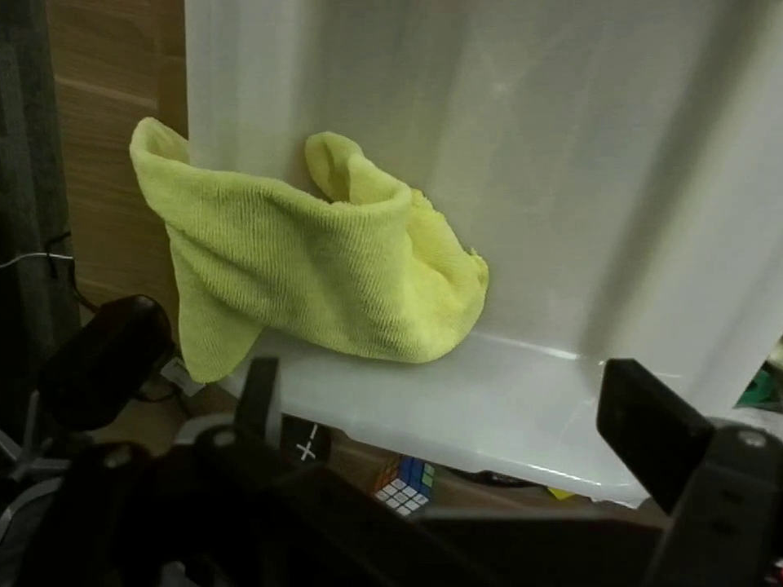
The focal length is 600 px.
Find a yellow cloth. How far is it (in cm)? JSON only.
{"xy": [327, 278], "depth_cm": 28.8}
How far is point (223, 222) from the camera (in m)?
0.270
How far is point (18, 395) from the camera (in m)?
2.392
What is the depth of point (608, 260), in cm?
35.1
